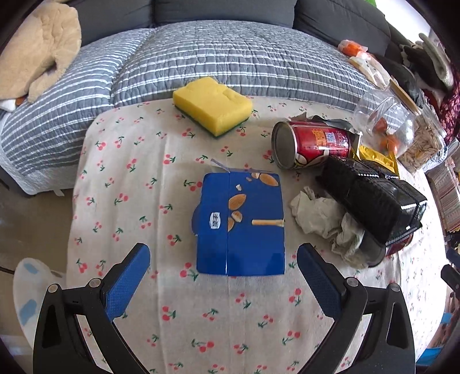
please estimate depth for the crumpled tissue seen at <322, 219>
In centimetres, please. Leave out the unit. 14.2
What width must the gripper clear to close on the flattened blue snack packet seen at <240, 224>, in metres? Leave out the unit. 0.074
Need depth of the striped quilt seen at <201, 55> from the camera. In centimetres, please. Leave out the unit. 21.9
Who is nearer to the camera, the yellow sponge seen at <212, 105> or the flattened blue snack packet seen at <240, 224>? flattened blue snack packet
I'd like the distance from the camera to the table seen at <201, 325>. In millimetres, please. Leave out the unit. 114
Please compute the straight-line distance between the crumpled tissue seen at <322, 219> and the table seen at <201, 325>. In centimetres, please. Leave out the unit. 13.9
